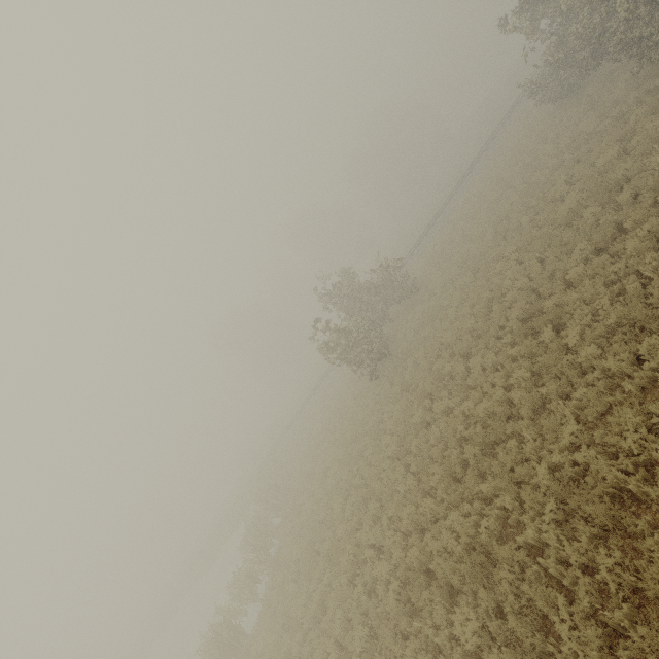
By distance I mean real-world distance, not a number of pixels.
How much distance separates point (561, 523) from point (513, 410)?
341 cm

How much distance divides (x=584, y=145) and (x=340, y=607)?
73.9ft

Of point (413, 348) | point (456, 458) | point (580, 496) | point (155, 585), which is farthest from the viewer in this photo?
point (155, 585)

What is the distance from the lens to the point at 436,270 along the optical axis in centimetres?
2522

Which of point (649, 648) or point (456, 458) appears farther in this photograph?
point (456, 458)

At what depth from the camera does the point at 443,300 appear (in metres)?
20.3

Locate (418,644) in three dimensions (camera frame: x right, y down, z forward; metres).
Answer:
(2.16, 7.62, 7.98)

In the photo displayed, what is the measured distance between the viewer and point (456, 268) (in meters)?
20.8

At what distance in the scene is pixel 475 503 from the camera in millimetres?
9102

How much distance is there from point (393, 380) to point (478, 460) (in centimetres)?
981

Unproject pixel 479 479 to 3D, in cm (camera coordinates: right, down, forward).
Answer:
(432, 432, 950)

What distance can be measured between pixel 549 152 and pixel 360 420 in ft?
63.0

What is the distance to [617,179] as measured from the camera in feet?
39.1

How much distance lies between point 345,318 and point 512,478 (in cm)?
1745

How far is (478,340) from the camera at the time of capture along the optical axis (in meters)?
14.2

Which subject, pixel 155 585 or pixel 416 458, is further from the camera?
pixel 155 585

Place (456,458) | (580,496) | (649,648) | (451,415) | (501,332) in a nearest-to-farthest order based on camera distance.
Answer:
(649,648), (580,496), (456,458), (451,415), (501,332)

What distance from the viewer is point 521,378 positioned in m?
10.1

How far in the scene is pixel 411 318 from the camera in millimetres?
24188

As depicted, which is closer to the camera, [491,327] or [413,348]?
[491,327]
